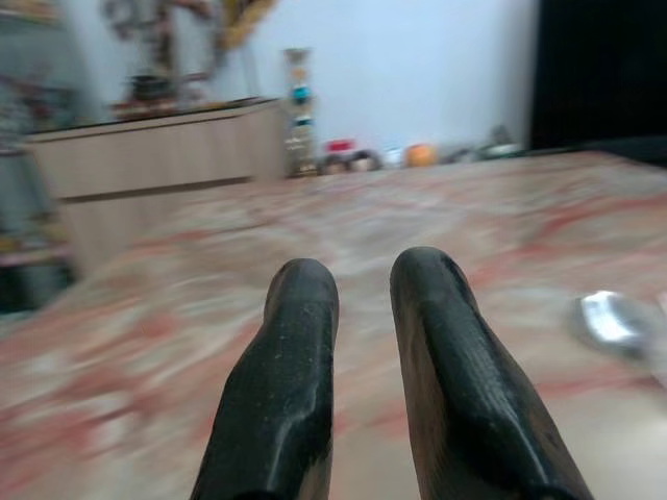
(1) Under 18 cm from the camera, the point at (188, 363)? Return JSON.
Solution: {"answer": false}
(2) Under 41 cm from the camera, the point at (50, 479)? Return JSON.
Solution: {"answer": true}
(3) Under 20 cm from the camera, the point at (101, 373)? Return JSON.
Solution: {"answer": false}
